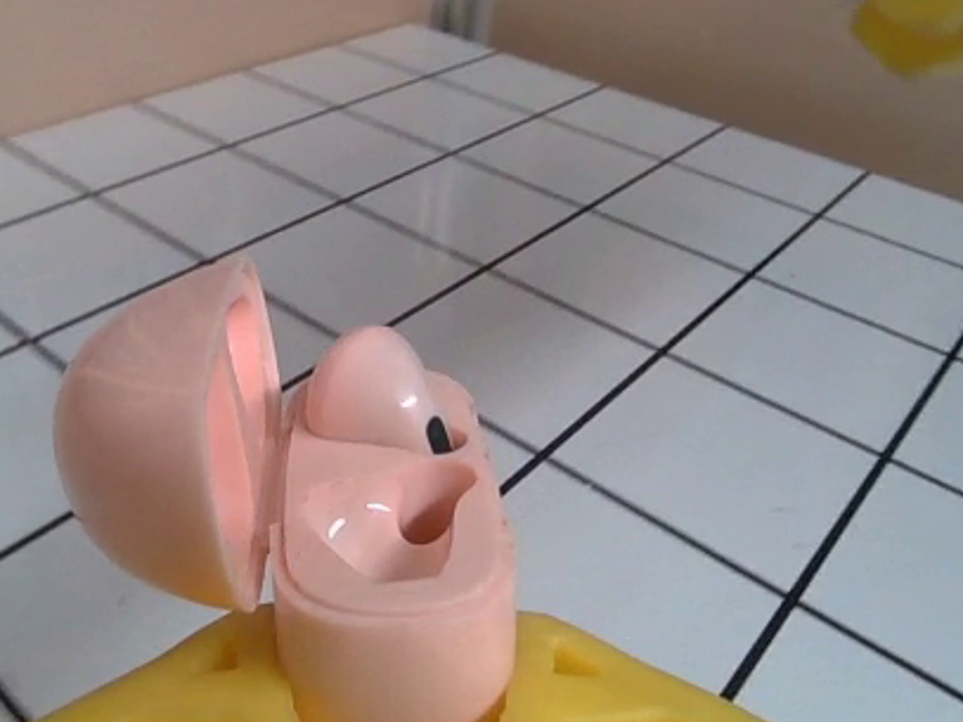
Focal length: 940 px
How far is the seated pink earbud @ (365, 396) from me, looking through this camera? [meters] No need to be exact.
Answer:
About 0.09m from the camera.
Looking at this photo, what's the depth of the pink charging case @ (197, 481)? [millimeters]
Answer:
It's 67mm away.
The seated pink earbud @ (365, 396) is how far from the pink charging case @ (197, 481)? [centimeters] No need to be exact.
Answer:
The distance is about 3cm.
